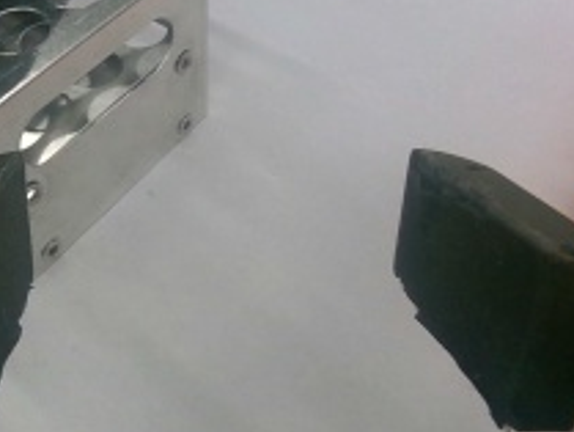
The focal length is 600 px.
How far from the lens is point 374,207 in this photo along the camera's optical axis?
219mm

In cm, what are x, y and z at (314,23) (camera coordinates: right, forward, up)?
(1.1, 27.3, 8.7)

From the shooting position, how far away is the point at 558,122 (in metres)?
0.249

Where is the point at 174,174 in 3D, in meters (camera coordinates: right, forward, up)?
(-0.042, 0.218, 0.015)

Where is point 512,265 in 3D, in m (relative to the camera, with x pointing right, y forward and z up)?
(0.028, 0.084, -0.006)

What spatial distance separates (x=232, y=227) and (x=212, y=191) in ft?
0.056

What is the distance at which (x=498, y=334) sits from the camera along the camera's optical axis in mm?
87

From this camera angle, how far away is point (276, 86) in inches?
9.77

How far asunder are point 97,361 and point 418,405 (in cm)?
9.4

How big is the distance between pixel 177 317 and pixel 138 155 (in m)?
0.059

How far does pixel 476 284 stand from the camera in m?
0.090

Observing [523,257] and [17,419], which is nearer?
[523,257]

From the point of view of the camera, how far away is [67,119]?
0.166 m

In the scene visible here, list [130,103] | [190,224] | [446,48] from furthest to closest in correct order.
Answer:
[446,48] > [190,224] > [130,103]

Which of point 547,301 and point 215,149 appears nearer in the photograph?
point 547,301

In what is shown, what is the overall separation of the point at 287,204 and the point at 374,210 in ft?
0.099

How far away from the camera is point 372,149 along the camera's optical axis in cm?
23.4

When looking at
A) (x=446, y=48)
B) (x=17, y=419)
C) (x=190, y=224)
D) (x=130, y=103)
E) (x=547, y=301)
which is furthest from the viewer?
(x=446, y=48)

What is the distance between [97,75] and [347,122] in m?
0.104

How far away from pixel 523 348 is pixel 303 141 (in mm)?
159

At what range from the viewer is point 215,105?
0.785 ft

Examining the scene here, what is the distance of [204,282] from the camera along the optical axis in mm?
195

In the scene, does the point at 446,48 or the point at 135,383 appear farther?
the point at 446,48
